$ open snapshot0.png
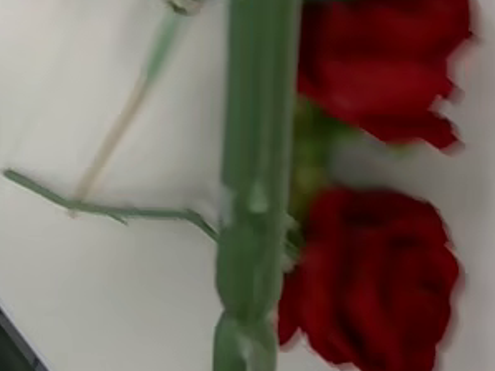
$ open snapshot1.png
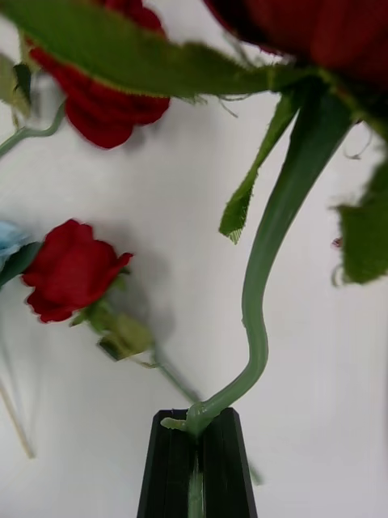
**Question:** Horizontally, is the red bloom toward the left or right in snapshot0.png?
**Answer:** Right.

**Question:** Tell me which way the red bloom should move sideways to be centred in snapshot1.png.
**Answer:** Right.

